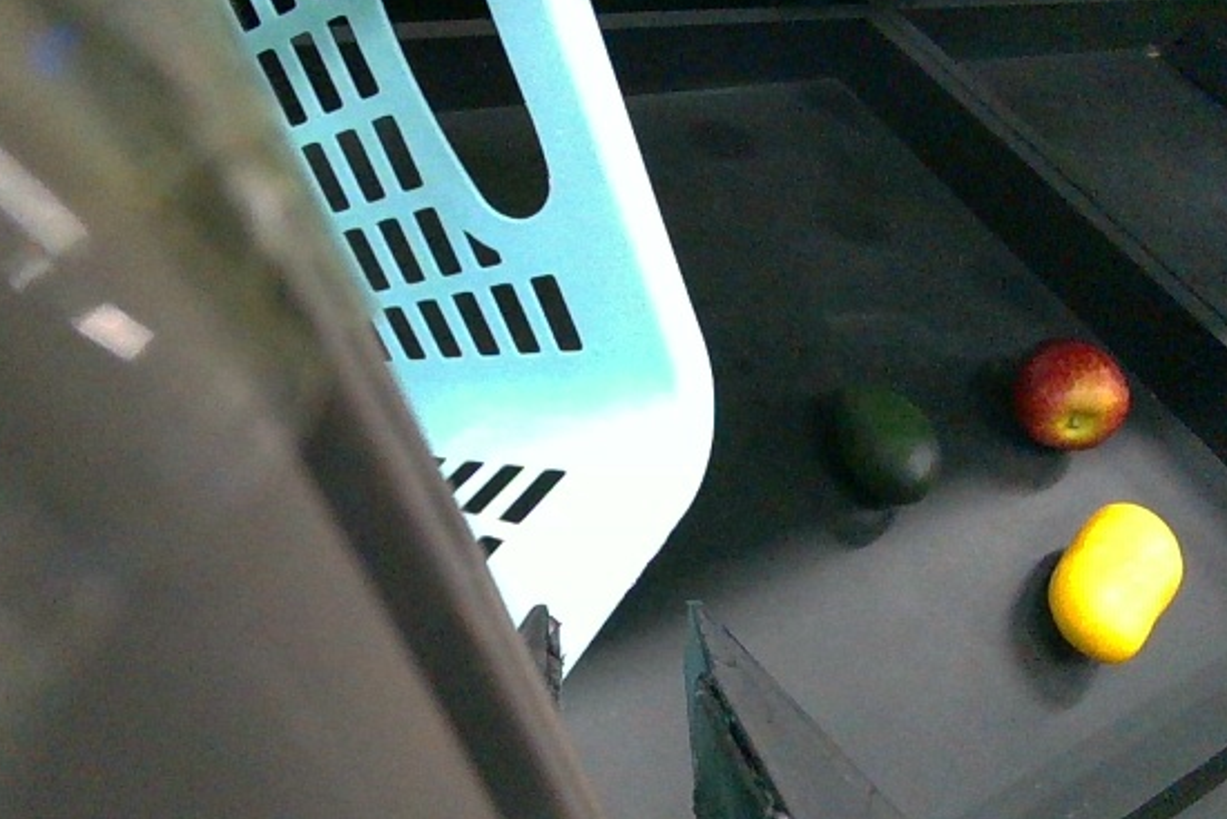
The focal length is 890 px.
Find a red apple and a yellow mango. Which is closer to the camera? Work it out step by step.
Red apple: at (1069, 389), depth ≈ 62.0 cm
Yellow mango: at (1114, 581), depth ≈ 54.0 cm
Compare the depths: 54.0 < 62.0
Answer: yellow mango
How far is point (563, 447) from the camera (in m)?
0.260
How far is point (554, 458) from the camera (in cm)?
26.0
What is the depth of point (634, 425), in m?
0.244
